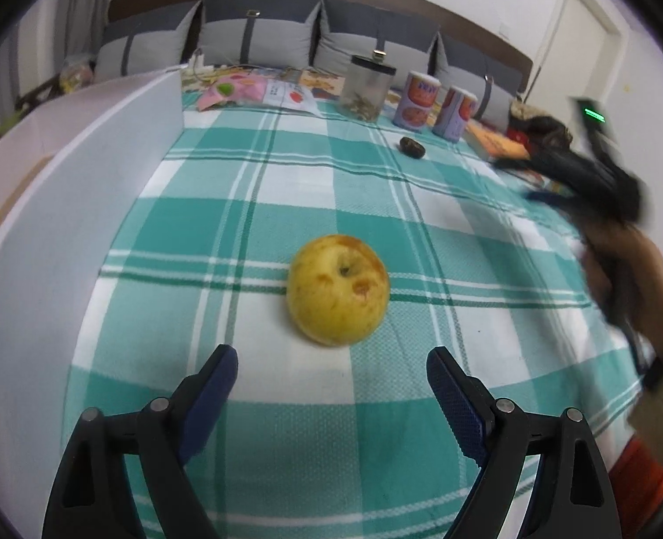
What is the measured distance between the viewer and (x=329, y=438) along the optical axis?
136 mm

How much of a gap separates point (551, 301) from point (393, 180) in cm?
25.5

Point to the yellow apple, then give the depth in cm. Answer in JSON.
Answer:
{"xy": [337, 289], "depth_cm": 14.4}

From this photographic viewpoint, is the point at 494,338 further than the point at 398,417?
Yes

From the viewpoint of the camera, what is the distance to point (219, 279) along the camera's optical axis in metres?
0.188

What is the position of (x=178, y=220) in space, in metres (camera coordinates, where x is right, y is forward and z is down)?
(-0.137, 0.213, -0.044)

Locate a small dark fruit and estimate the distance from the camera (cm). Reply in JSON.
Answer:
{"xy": [412, 147], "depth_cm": 37.3}

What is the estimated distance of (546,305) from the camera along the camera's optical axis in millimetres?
248

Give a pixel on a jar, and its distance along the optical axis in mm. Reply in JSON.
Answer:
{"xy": [367, 87], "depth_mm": 404}

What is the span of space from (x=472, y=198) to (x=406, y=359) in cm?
28.6

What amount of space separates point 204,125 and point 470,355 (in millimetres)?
446

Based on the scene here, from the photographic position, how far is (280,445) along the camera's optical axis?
128mm

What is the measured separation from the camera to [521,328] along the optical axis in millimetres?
218

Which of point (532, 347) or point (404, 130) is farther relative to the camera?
point (404, 130)

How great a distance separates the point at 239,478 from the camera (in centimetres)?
11.0

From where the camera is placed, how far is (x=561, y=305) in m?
0.256

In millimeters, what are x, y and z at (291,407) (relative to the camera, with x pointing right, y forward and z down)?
(-24, 144, 81)

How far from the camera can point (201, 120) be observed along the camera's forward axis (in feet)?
1.151

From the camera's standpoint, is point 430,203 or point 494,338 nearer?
point 494,338

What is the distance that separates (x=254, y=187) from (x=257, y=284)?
120 mm

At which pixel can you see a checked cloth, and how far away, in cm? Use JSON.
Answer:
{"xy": [487, 265], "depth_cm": 26.3}
